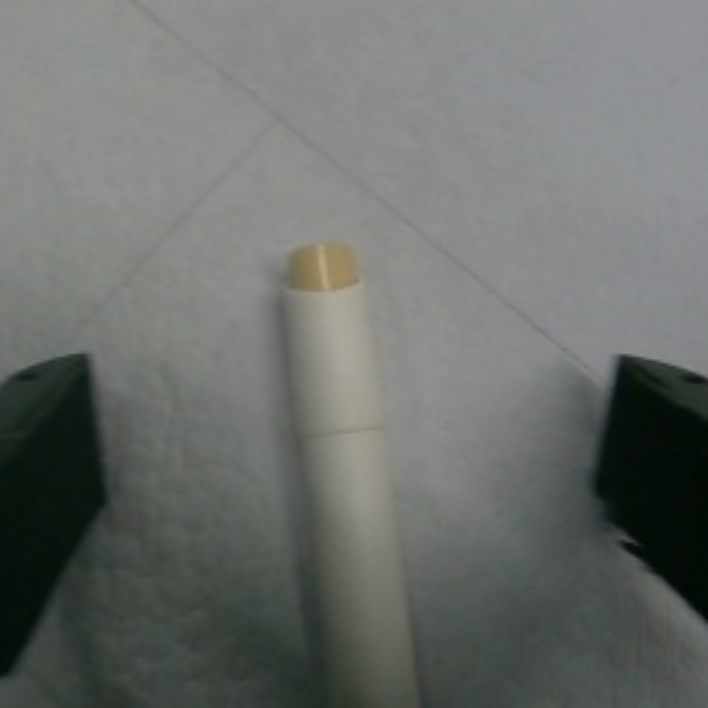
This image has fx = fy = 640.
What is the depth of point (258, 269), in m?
0.108
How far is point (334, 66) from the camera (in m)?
0.114
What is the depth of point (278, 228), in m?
0.110
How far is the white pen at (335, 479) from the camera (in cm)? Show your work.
Real span ≈ 1.3 cm
Edge pixels: (304, 483), (389, 473)
Span in pixels = √((389 − 304)² + (483 − 473)²) = 86 px
Distance from the camera = focal length × real span ÷ span in pixels = 640 × 1.3 ÷ 86 = 9.7 cm
